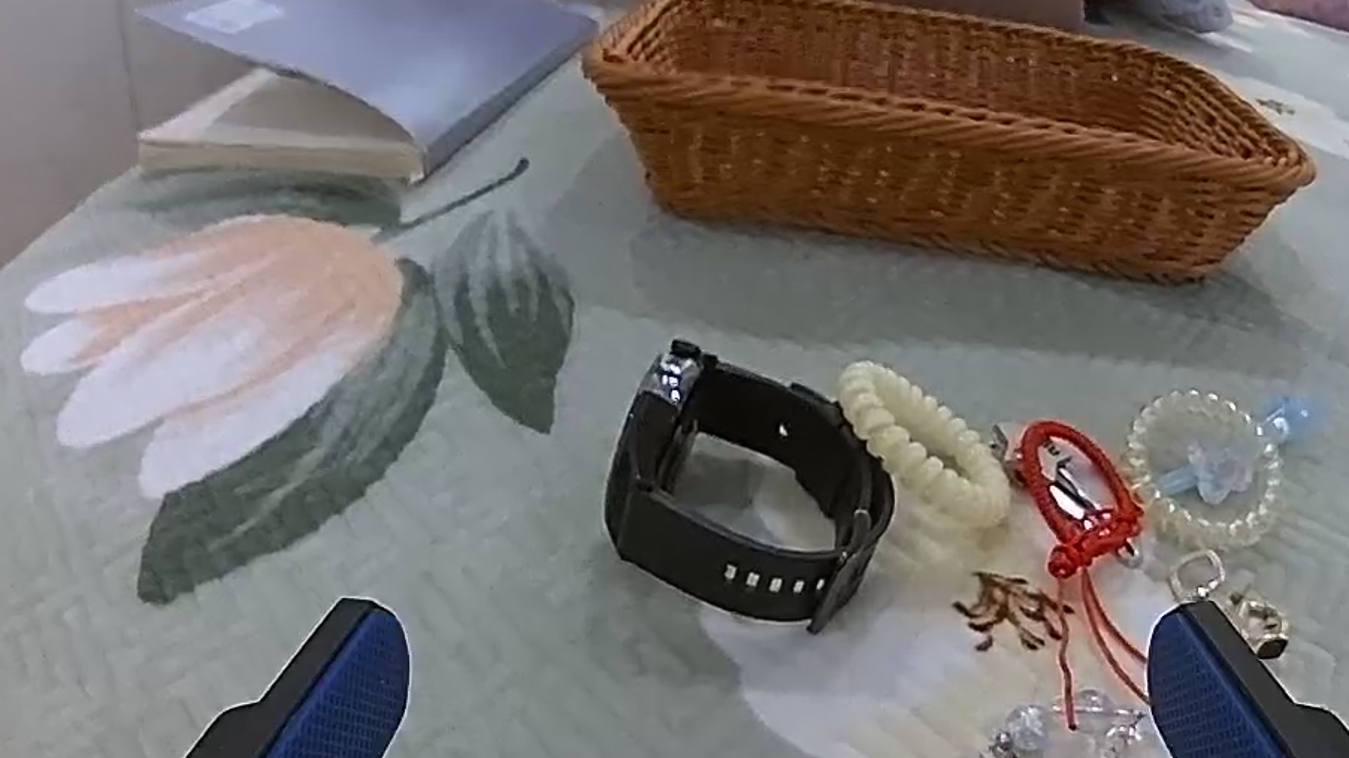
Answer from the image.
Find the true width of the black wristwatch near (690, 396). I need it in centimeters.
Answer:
5.9 cm.
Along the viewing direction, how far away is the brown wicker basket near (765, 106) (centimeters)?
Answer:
30.0 cm.
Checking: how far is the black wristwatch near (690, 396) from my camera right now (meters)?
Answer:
0.207 m.
